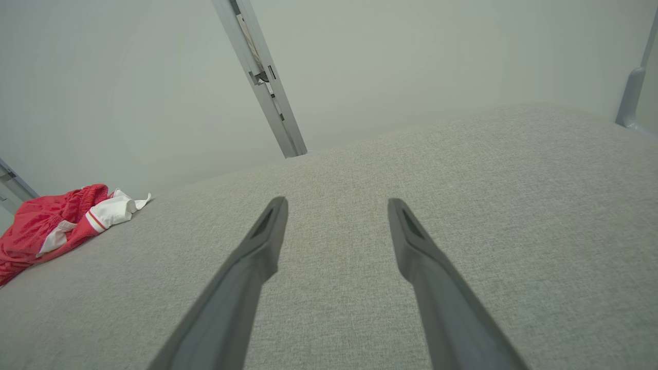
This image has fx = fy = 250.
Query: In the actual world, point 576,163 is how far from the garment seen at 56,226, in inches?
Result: 30.2 in
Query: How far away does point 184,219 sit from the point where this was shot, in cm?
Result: 38.2 cm
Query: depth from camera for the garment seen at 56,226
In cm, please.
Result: 42.6 cm
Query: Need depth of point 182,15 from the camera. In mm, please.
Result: 593 mm
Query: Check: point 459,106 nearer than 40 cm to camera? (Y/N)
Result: N
